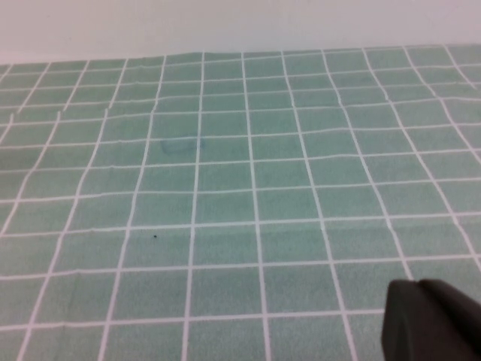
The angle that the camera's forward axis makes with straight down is 50 deg.
